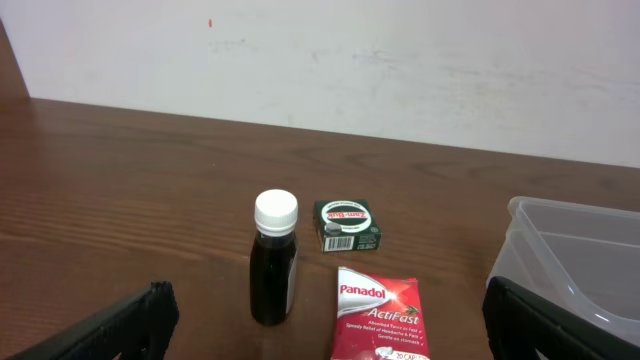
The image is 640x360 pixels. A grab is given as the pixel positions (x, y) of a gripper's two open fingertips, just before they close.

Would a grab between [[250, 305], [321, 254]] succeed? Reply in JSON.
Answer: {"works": false, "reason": "misses"}

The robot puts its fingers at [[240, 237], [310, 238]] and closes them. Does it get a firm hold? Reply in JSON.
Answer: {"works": true}

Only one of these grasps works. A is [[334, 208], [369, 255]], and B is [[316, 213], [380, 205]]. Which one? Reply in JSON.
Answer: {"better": "A", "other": "finger_hits_object"}

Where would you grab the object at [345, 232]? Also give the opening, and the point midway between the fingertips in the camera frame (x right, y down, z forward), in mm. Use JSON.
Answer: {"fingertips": [[310, 245], [386, 240]], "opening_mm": 86, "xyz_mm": [30, 68, 352]}

